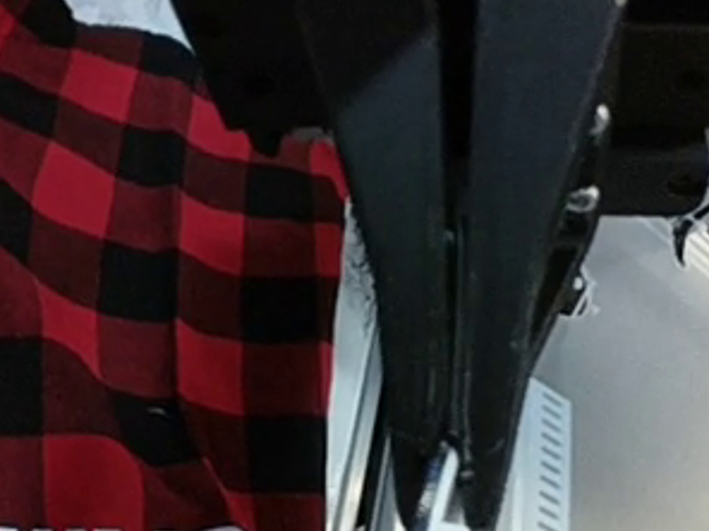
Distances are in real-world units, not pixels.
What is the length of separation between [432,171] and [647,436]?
0.541 metres

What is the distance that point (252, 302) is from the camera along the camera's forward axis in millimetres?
405

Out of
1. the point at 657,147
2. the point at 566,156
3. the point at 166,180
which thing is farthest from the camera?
the point at 166,180

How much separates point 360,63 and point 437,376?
0.045m

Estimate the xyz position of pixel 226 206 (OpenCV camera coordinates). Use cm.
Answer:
(-6.8, -3.1, 42.9)

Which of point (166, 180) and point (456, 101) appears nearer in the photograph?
point (456, 101)

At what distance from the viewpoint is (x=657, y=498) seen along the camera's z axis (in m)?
0.549

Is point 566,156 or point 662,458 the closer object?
point 566,156

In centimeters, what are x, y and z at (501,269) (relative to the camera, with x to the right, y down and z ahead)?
(1.9, 0.0, 10.2)

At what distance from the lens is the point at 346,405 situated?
0.411 meters

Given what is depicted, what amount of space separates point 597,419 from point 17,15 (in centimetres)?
45.6

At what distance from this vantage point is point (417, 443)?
0.099 m

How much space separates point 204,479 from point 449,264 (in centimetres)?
23.5

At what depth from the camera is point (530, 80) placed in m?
0.105

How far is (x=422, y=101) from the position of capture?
10.9 centimetres

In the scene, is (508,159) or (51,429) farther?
(51,429)

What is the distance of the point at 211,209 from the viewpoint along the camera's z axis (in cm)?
42.3

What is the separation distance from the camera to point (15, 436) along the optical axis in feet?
0.924

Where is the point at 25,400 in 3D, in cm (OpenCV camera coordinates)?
(-12.4, 5.0, 28.8)

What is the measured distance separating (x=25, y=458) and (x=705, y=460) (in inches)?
21.18

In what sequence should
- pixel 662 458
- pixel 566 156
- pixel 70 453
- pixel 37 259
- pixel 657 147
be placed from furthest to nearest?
pixel 662 458 → pixel 37 259 → pixel 70 453 → pixel 657 147 → pixel 566 156

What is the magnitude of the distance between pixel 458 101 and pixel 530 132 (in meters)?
0.018

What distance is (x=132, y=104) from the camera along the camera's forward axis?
43.1cm
